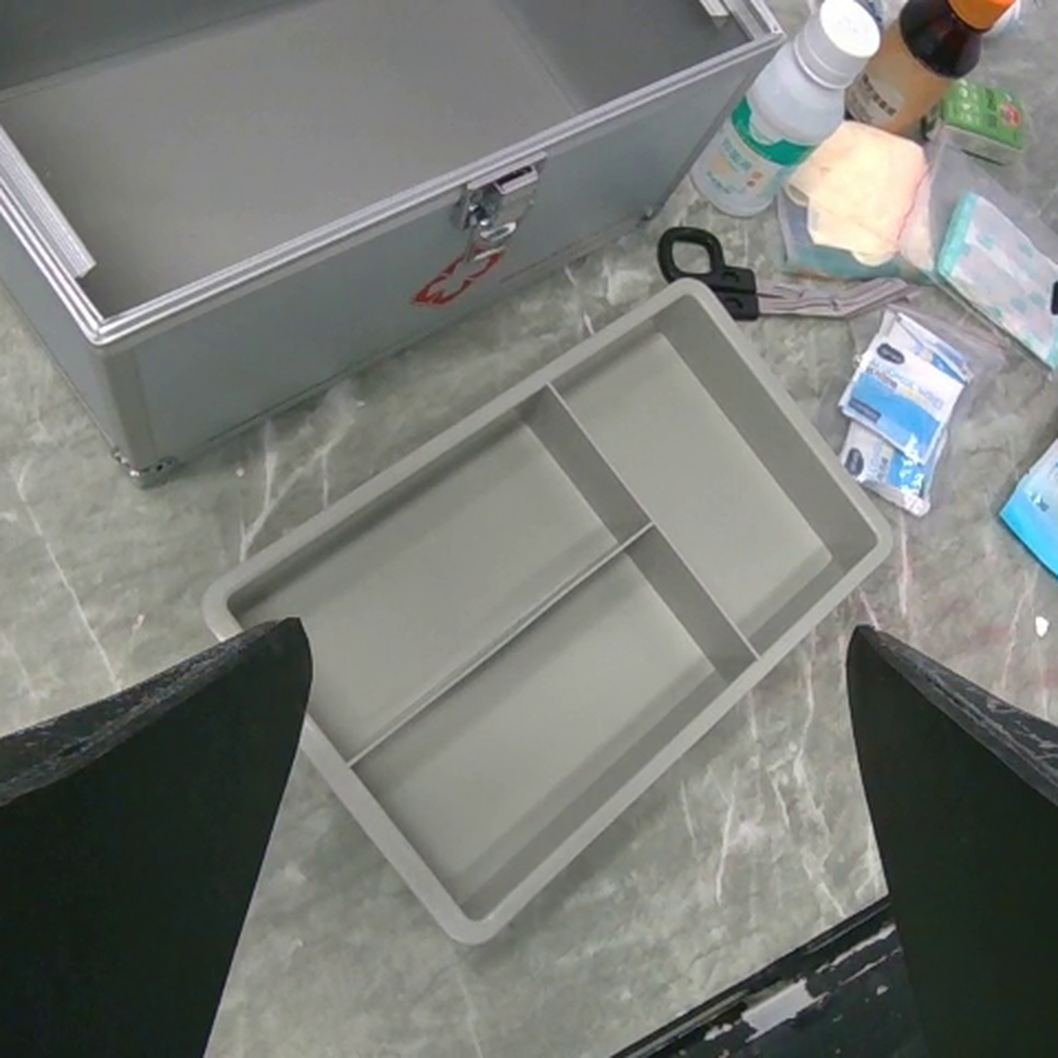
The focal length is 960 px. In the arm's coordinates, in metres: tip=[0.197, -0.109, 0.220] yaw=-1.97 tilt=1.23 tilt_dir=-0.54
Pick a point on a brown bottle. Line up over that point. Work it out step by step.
Brown bottle: at (922, 60)
Spot straight below the gripper: (378, 754)
Error right in the picture ≈ 0.214 m
Error up in the picture ≈ 0.323 m
Picture right, in the arm's axes = (cos(yaw), sin(yaw)) = (cos(-1.97), sin(-1.97)) = (-0.389, -0.921)
Picture up, in the arm's axes = (-sin(yaw), cos(yaw)) = (0.921, -0.389)
Move = error right × picture right + error up × picture up = 0.214 × (-0.389, -0.921) + 0.323 × (0.921, -0.389) = (0.214, -0.323) m
Goal = tip + move = (0.197, -0.109) + (0.214, -0.323) = (0.411, -0.432) m
Length of the move = √(0.214² + (-0.323)²) = 0.387 m
Lined up to begin with (within 0.02 m)? 0.387 ≥ 0.02, so no
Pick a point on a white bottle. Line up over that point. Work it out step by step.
White bottle: at (787, 115)
Spot straight below the gripper: (378, 754)
Error right in the picture ≈ 0.137 m
Error up in the picture ≈ 0.262 m
Picture right, in the arm's axes = (cos(yaw), sin(yaw)) = (cos(-1.97), sin(-1.97)) = (-0.389, -0.921)
Picture up, in the arm's axes = (-sin(yaw), cos(yaw)) = (0.921, -0.389)
Move = error right × picture right + error up × picture up = 0.137 × (-0.389, -0.921) + 0.262 × (0.921, -0.389) = (0.188, -0.228) m
Goal = tip + move = (0.197, -0.109) + (0.188, -0.228) = (0.385, -0.337) m
Length of the move = √(0.188² + (-0.228)²) = 0.296 m
Lined up to begin with (within 0.02 m)? 0.296 ≥ 0.02, so no
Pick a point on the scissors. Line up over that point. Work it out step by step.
Scissors: at (754, 298)
Spot straight below the gripper: (378, 754)
Error right in the picture ≈ 0.153 m
Error up in the picture ≈ 0.213 m
Picture right, in the arm's axes = (cos(yaw), sin(yaw)) = (cos(-1.97), sin(-1.97)) = (-0.389, -0.921)
Picture up, in the arm's axes = (-sin(yaw), cos(yaw)) = (0.921, -0.389)
Move = error right × picture right + error up × picture up = 0.153 × (-0.389, -0.921) + 0.213 × (0.921, -0.389) = (0.137, -0.224) m
Goal = tip + move = (0.197, -0.109) + (0.137, -0.224) = (0.334, -0.333) m
Length of the move = √(0.137² + (-0.224)²) = 0.263 m
Lined up to begin with (within 0.02 m)? 0.263 ≥ 0.02, so no
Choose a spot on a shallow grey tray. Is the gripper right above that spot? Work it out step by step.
Shallow grey tray: at (571, 574)
Spot straight below the gripper: (378, 754)
Error right in the picture ≈ 0.069 m
Error up in the picture ≈ 0.074 m
Picture right, in the arm's axes = (cos(yaw), sin(yaw)) = (cos(-1.97), sin(-1.97)) = (-0.389, -0.921)
Picture up, in the arm's axes = (-sin(yaw), cos(yaw)) = (0.921, -0.389)
Move = error right × picture right + error up × picture up = 0.069 × (-0.389, -0.921) + 0.074 × (0.921, -0.389) = (0.041, -0.092) m
Goal = tip + move = (0.197, -0.109) + (0.041, -0.092) = (0.238, -0.201) m
Length of the move = √(0.041² + (-0.092)²) = 0.101 m
Lined up (within 0.02 m)? 0.101 ≥ 0.02, so no
